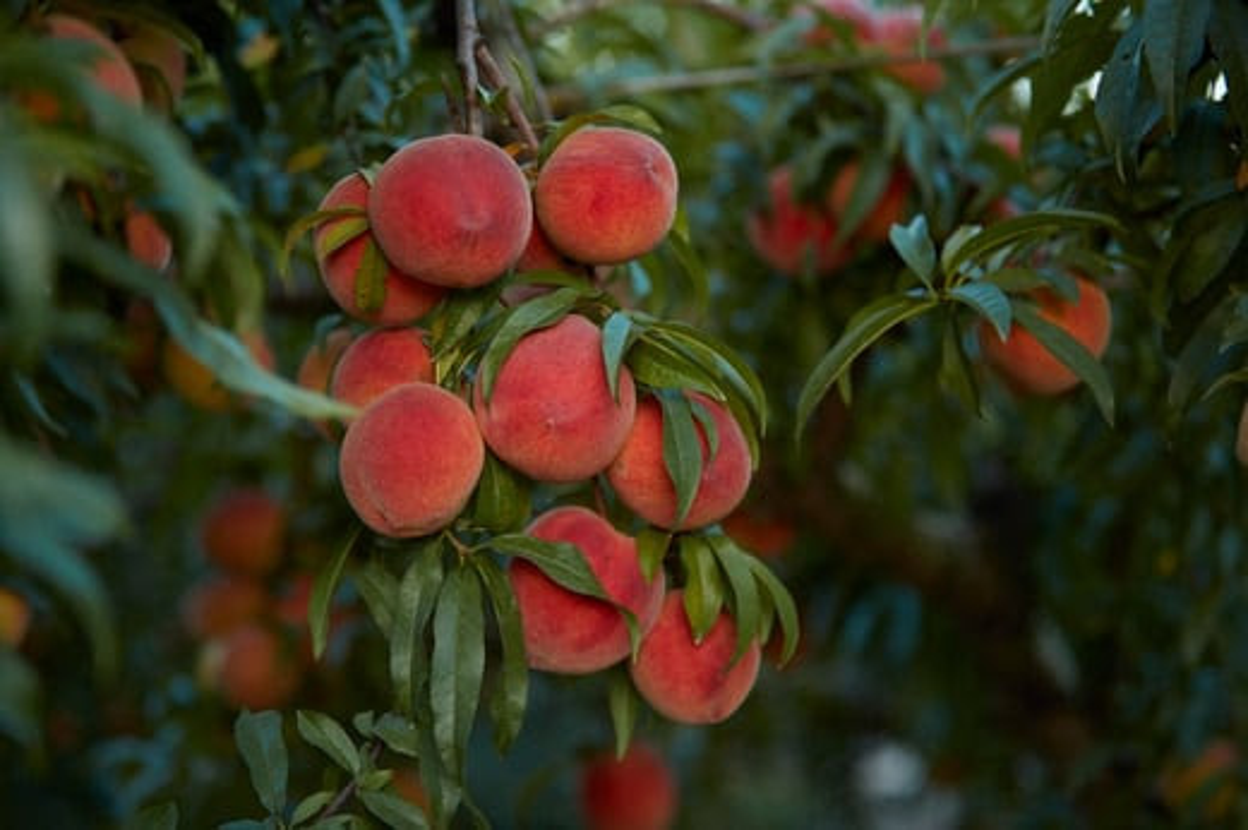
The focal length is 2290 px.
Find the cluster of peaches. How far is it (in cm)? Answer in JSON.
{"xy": [526, 389], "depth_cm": 96.7}
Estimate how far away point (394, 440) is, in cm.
95.8
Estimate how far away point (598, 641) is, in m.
1.012
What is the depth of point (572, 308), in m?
1.007
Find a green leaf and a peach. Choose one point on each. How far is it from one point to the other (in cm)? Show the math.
Green leaf: at (457, 668), depth ≈ 96.9 cm
Peach: at (579, 615), depth ≈ 100.5 cm
Difference across the image ≈ 5.5 cm
Depth difference = 100.5 - 96.9 = 3.6 cm
Straight-line distance = √(difference across the image² + depth difference²) = √(5.5² + 3.6²) = 6.6 cm
